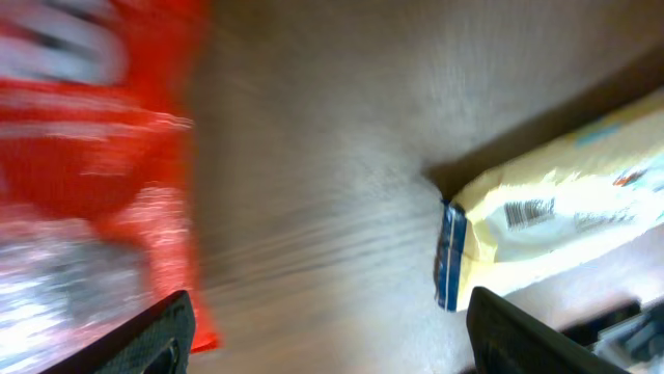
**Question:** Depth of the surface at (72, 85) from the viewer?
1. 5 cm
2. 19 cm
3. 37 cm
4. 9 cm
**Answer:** 4.

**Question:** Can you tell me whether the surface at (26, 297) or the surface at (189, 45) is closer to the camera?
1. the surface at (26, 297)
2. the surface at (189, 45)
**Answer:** 2.

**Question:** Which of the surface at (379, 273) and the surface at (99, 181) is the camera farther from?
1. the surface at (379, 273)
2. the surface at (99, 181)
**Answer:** 1.

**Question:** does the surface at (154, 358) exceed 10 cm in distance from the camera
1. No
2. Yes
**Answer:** 1.

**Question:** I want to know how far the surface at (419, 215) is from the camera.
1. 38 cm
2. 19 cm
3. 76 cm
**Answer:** 2.

